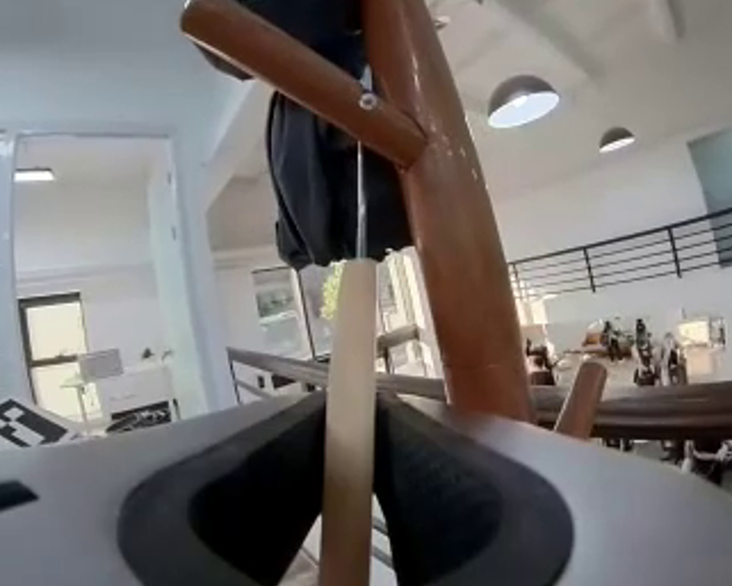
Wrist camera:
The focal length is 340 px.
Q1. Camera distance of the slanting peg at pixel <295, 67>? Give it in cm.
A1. Looks like 8.7 cm.

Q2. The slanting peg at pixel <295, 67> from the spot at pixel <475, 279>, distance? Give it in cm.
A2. Approximately 9.0 cm.

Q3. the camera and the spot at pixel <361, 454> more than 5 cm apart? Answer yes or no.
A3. Yes

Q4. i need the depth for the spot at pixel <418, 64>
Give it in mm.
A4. About 109 mm from the camera.

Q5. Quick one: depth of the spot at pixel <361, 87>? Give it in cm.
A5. That's 10.7 cm.

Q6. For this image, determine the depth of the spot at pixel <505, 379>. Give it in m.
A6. Looks like 0.129 m.

